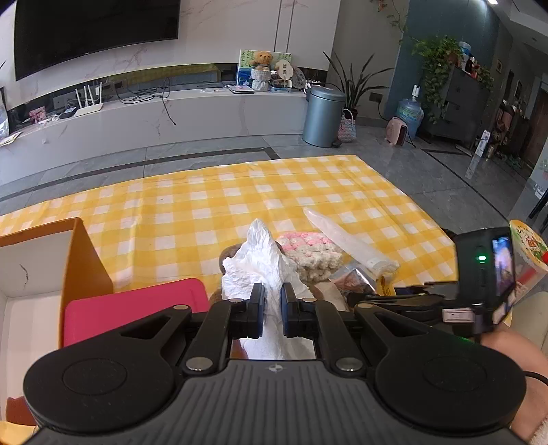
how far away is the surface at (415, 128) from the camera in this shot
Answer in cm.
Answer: approx. 208.0 centimetres
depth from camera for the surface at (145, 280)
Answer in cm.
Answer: approx. 29.8 centimetres
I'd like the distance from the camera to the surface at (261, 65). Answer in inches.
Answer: approx. 57.3 inches
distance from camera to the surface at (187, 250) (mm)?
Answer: approx. 347 millimetres
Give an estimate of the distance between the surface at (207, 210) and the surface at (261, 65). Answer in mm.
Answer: approx. 1487 millimetres
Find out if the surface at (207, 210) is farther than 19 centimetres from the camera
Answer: yes
